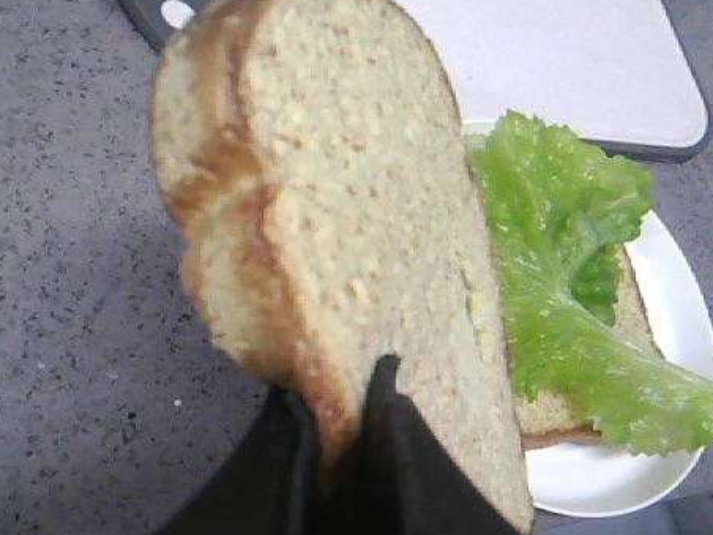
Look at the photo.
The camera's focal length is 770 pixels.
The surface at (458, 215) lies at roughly 16.4 cm from the camera.
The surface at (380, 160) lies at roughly 13.6 cm from the camera.
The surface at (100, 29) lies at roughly 33.0 cm from the camera.
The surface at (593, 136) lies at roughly 42.6 cm from the camera.
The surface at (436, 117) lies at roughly 16.0 cm from the camera.
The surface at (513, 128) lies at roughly 31.8 cm from the camera.
